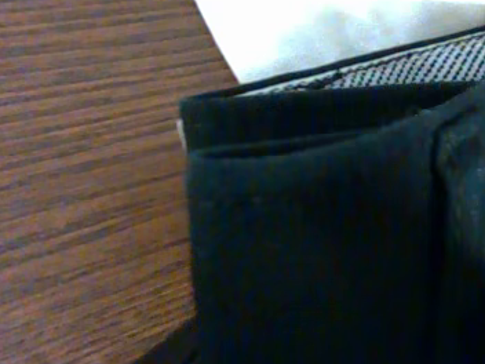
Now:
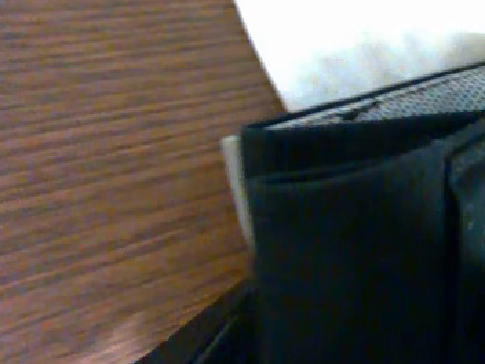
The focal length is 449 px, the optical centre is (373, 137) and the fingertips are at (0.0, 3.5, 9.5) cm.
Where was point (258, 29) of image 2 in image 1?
out of view
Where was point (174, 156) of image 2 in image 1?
[118, 137]
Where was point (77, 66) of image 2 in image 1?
out of view
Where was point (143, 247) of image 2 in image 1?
[78, 237]
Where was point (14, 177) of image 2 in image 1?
out of view
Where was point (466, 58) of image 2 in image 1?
[435, 31]
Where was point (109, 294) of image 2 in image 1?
[37, 289]
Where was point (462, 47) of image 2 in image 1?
[430, 20]
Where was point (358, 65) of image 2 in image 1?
[319, 40]
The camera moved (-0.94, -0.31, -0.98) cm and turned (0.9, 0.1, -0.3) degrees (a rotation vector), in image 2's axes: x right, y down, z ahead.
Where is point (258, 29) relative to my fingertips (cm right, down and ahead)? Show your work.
Same point in image 1: out of view, so can't triangulate
Depth ~ 11.4 cm
Right of the camera = (x - centre x) * depth / focal length = (258 - 373) * 11.4 / 449 = -2.9 cm
Down from the camera = (y - centre y) * depth / focal length = (29 - 137) * 11.4 / 449 = -2.7 cm
From the fingertips = (right, down, depth) - fingertips = (-2.9, -2.7, 11.4) - (0.0, 3.5, 9.5) = (-2.9, -6.2, 1.9) cm
Is that point where the fingertips would close? no
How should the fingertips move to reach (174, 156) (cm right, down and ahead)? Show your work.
Same point in image 1: (118, 137)
Lens distortion: small
Corrected for the turn = (118, 137) rotated by (-0.9, -0.1, 0.3) degrees = (117, 143)
Shift in x = 117 - 174 = -57 px
Pixels from centre = 117 - 373 = -256 px
Depth = (focal length * move right - pixels from centre * move ahead) / shift = (449 * (-0.94) - (-256) * (-0.98)) / (-57) = (-422.06 - 250.88) / (-57) = -672.94 / (-57) = 11.8 cm
Right of the camera = (x - centre x) * depth / focal length = (174 - 373) * 11.8 / 449 = -5.2 cm
Down from the camera = (y - centre y) * depth / focal length = (156 - 137) * 11.8 / 449 = 0.5 cm
From the fingertips = (right, down, depth) - fingertips = (-5.2, 0.5, 11.8) - (0.0, 3.5, 9.5) = (-5.2, -3.0, 2.3) cm
Is that point where the fingertips would close? no
